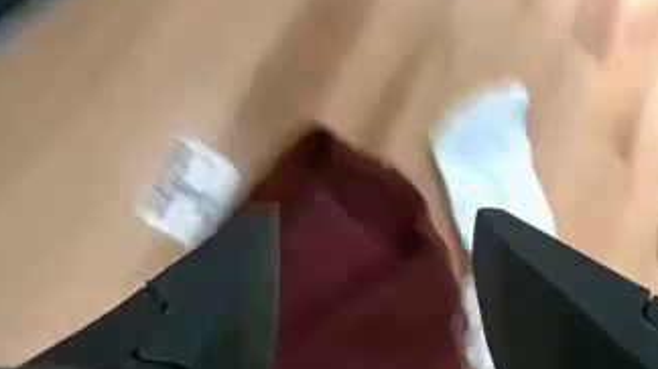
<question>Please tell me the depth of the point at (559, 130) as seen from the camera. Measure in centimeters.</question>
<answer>48.7 cm.</answer>
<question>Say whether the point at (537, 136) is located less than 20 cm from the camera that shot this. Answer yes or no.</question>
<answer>No.</answer>
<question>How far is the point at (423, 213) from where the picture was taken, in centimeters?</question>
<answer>37.9 cm.</answer>
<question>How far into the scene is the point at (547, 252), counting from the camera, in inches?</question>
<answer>3.5 in.</answer>
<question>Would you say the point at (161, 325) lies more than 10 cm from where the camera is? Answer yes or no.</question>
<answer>No.</answer>
